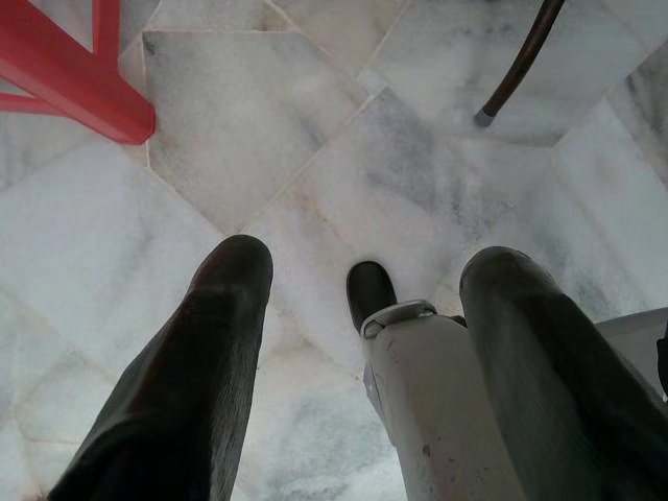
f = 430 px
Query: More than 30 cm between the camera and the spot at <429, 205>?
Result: yes
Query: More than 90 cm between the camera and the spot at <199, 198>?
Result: no
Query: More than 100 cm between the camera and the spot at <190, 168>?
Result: no
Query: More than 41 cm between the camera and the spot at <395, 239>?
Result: yes
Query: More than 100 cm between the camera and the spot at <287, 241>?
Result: no
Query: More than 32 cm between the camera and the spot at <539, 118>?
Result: yes
